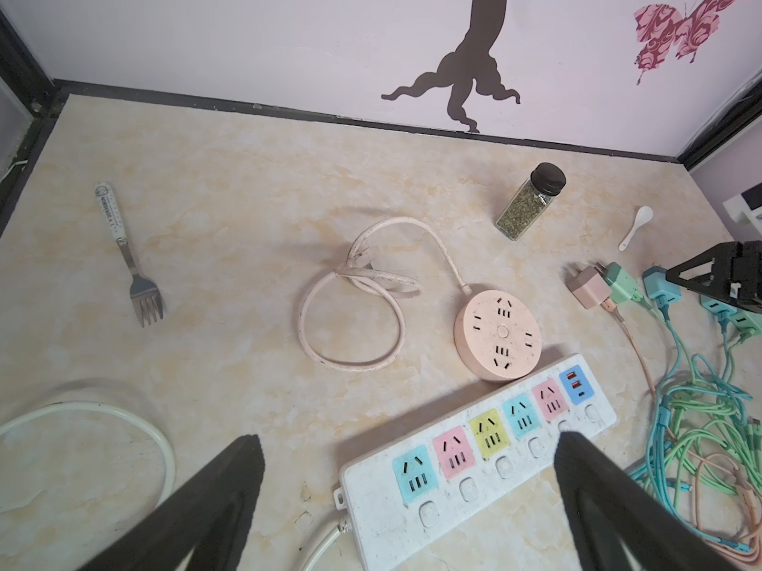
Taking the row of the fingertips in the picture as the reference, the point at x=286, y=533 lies below it.
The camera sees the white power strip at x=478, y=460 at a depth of 11.9 in.
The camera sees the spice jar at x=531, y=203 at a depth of 16.7 in.
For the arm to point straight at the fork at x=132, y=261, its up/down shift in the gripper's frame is 2.0 in down.
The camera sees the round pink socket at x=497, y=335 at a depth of 14.6 in.
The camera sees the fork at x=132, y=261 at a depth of 13.0 in.
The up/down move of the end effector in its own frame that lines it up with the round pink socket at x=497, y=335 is 5.6 in down.
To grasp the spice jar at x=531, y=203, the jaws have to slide right.
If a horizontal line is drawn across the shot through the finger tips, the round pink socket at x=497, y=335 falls above it.
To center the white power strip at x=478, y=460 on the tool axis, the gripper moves 2.8 in to the right and 7.8 in down.
